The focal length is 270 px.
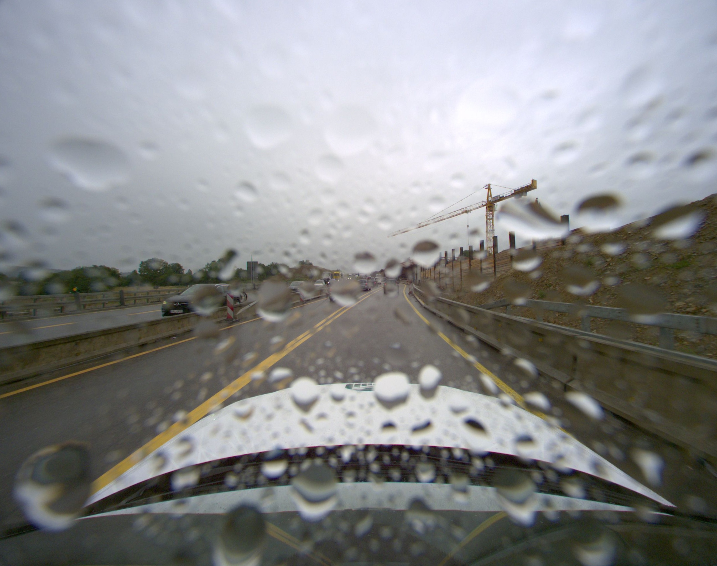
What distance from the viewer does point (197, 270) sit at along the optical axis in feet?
38.6

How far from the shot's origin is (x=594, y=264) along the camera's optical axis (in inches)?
429

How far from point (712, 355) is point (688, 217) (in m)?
7.40

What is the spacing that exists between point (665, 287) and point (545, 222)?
4398 centimetres

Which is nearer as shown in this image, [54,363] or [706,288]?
[54,363]

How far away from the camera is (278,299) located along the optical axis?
16.2 metres

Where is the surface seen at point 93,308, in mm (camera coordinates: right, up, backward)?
(-18578, -1856, -18463)

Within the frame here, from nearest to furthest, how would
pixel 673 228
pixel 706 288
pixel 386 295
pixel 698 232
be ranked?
1. pixel 706 288
2. pixel 698 232
3. pixel 673 228
4. pixel 386 295

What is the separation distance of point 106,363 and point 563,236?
81.8 ft

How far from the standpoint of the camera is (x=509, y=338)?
584 cm

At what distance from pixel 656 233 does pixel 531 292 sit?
4566 mm

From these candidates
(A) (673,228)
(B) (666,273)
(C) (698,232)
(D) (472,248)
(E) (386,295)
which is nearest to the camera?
(B) (666,273)

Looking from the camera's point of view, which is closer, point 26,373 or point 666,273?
point 26,373

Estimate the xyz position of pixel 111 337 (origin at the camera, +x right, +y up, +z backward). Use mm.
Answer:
(-5742, -1259, -6111)

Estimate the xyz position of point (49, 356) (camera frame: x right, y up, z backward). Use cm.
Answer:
(-567, -134, -485)

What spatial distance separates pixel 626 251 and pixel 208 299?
1611 cm

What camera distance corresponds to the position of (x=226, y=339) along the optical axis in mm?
10695

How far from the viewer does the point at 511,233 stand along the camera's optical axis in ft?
84.6

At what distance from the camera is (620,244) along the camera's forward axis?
1103 centimetres

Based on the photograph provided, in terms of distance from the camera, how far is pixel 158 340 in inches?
289

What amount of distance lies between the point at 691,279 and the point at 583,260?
5.12 meters

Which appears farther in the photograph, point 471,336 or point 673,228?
point 673,228

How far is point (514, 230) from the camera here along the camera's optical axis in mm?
25721
